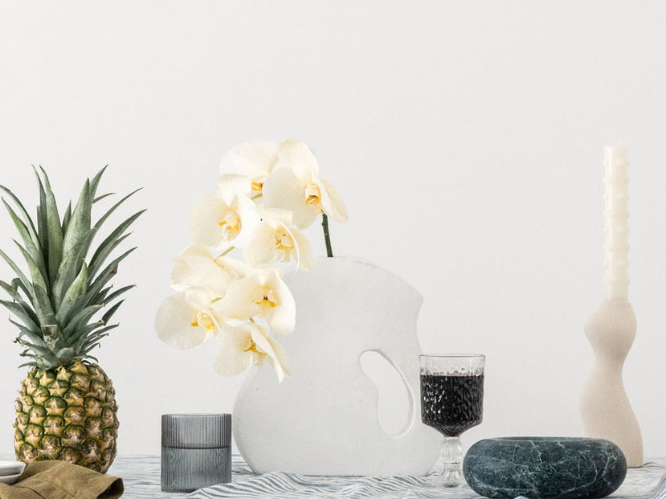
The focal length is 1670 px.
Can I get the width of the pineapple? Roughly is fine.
0.1m, roughly.
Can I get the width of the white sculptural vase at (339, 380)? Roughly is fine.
0.2m, roughly.
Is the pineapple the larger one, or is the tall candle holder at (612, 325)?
In real life, the tall candle holder.
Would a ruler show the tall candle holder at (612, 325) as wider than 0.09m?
No
